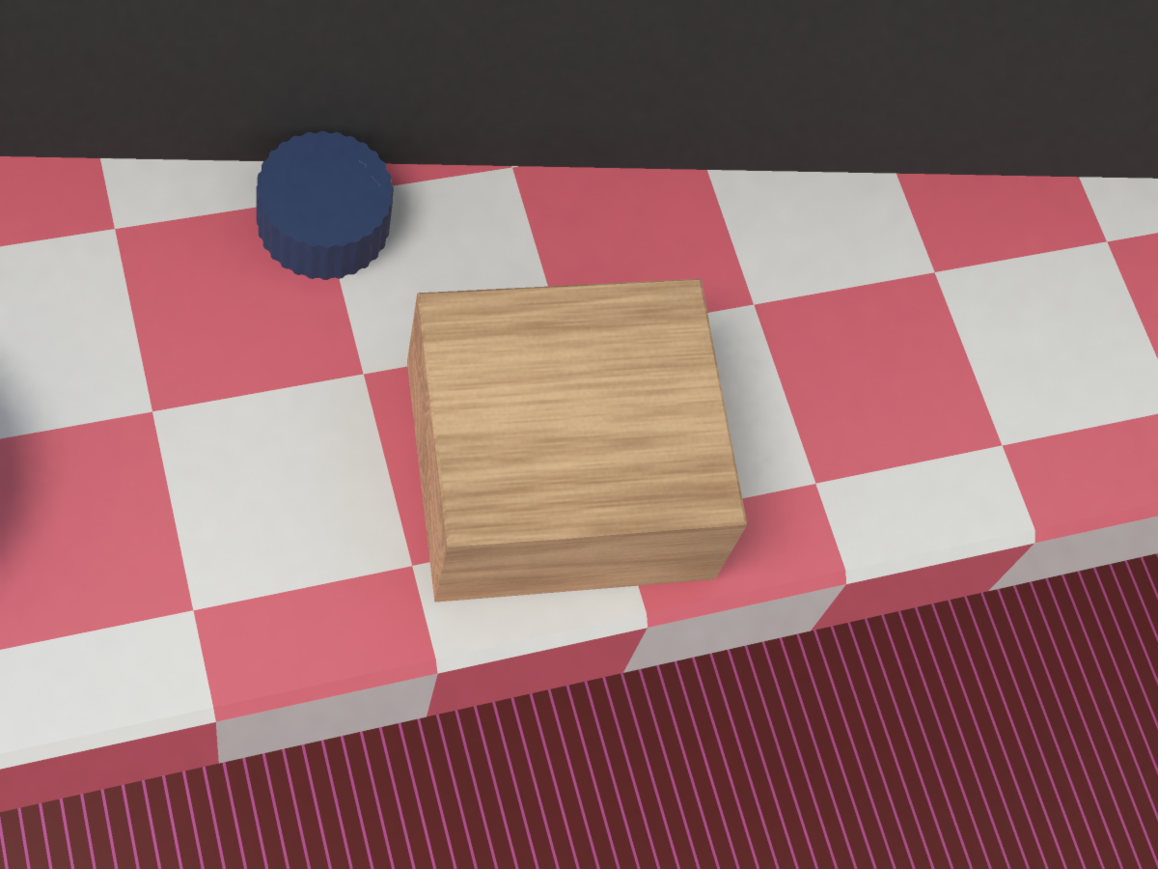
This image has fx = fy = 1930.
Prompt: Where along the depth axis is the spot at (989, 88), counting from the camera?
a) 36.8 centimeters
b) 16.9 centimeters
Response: a

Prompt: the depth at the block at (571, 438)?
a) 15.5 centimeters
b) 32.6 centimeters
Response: b

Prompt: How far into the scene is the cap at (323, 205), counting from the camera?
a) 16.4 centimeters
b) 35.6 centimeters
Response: b

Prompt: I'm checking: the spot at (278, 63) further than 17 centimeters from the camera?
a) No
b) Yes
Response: b

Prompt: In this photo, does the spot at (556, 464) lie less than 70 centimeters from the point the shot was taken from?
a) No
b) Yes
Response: b

